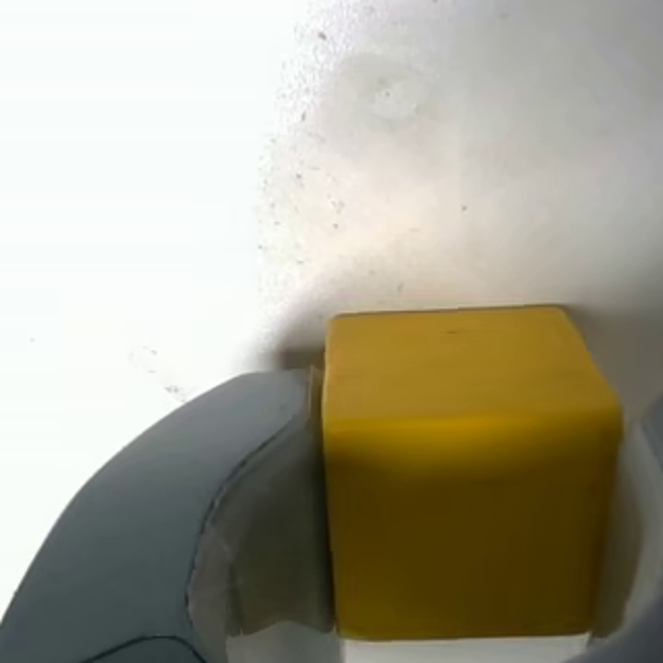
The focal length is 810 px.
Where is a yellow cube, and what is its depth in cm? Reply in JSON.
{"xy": [475, 421], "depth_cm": 10.2}
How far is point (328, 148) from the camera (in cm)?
12.7
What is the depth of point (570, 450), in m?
0.10
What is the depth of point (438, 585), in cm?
11.4
